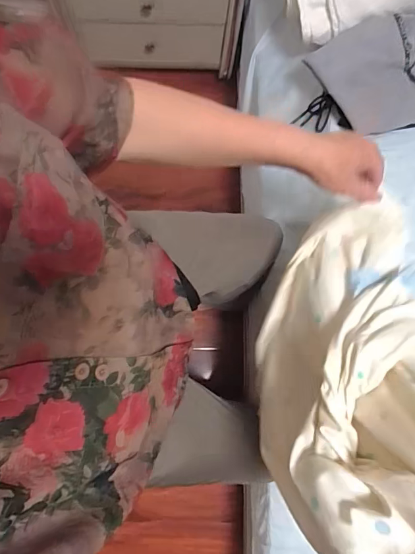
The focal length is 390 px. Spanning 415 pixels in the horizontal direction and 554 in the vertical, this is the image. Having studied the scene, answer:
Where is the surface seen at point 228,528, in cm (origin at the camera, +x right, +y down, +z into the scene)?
(4.3, 62.9, 97.5)

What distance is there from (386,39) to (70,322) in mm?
704

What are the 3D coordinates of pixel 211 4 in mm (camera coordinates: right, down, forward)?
(0, -639, 935)

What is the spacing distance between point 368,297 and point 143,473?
0.328 meters

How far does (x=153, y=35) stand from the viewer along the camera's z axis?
3.364 ft

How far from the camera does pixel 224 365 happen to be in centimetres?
108.9

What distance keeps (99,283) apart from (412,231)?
0.587 m

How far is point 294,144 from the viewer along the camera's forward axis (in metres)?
0.418

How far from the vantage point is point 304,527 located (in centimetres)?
41.0

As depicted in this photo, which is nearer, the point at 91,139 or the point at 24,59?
the point at 24,59

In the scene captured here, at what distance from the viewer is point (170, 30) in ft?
3.308

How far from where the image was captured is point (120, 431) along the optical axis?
1.006 feet

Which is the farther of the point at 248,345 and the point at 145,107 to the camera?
the point at 248,345

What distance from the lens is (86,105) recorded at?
1.027 feet

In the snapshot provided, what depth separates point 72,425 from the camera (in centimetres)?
27.8

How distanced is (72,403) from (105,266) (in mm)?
105

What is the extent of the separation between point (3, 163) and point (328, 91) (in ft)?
2.103

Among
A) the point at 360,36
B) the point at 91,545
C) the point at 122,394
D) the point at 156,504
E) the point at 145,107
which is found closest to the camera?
the point at 91,545

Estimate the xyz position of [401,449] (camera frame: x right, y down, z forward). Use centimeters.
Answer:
(17.1, 15.6, 36.4)

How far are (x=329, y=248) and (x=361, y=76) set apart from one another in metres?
0.345

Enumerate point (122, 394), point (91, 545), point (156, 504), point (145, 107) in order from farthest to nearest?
1. point (156, 504)
2. point (145, 107)
3. point (122, 394)
4. point (91, 545)

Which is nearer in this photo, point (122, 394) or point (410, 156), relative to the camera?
point (122, 394)

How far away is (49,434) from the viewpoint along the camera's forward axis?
264 millimetres
